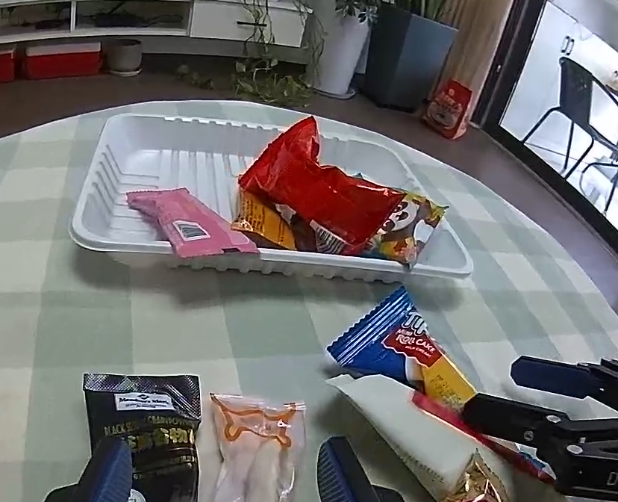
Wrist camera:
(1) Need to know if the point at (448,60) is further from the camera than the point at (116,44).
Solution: Yep
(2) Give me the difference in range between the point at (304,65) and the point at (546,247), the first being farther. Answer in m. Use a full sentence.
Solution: With the point at (546,247) set to zero depth, the point at (304,65) sits at 1.8 m.
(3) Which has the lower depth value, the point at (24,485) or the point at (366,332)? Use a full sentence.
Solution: In this photo, of the point at (24,485) and the point at (366,332), the one closer to the camera is the point at (24,485).
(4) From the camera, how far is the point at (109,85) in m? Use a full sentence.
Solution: The picture puts the point at (109,85) at a depth of 1.8 m.
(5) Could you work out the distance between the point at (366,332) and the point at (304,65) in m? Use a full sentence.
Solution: The straight-line distance between the point at (366,332) and the point at (304,65) is 2.3 m.
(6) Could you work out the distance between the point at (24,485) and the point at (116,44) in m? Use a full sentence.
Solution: In the real scene, the point at (24,485) and the point at (116,44) are separated by 2.1 m, point to point.
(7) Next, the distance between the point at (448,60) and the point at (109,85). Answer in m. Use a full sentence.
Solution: The 3D distance between the point at (448,60) and the point at (109,85) comes to 1.8 m.
